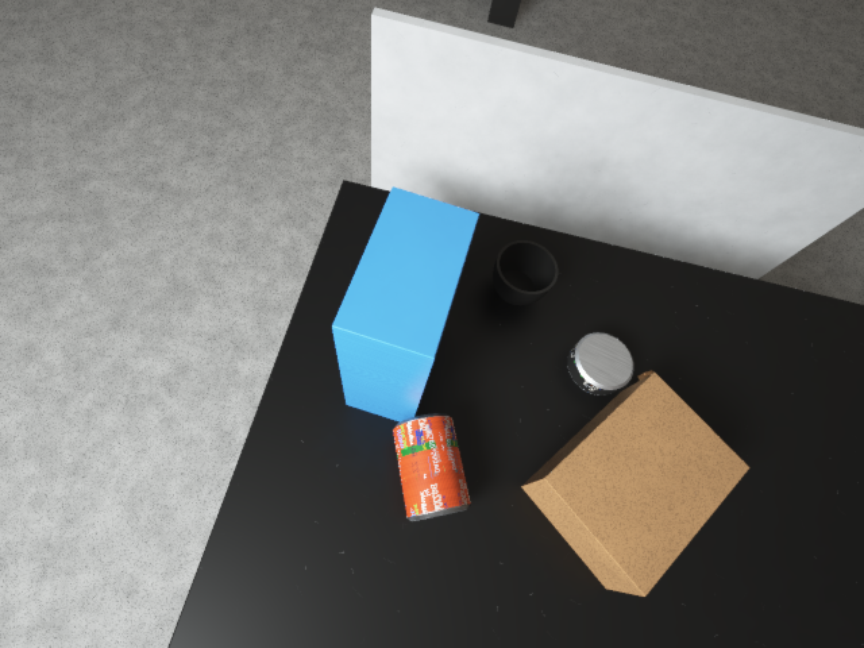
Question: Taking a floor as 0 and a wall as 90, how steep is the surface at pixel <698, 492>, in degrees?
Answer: 0 deg

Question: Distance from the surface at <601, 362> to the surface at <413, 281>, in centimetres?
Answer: 35.0cm

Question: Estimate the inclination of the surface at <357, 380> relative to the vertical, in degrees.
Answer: 0 deg

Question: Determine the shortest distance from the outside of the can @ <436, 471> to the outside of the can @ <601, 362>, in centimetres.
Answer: 19.3cm

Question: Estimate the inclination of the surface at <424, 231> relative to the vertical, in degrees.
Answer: 90 deg

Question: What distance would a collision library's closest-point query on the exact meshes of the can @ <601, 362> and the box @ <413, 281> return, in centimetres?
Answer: 18.6cm

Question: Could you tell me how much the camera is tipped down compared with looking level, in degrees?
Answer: 64 deg

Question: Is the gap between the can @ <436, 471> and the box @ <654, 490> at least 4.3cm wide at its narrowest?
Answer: Yes

